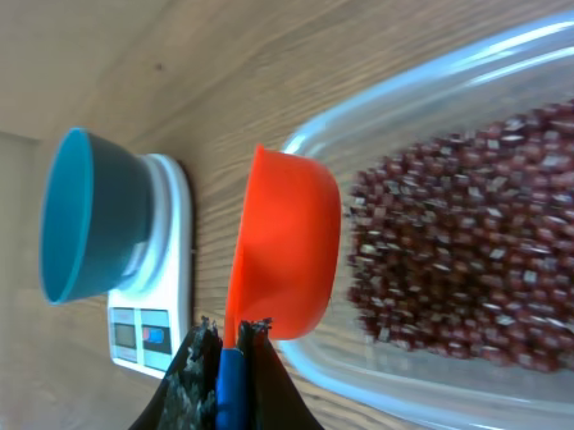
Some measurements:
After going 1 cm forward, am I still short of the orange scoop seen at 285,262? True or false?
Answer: True
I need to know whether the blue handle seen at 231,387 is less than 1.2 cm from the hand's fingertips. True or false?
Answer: False
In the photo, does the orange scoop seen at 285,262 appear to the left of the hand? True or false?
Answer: False
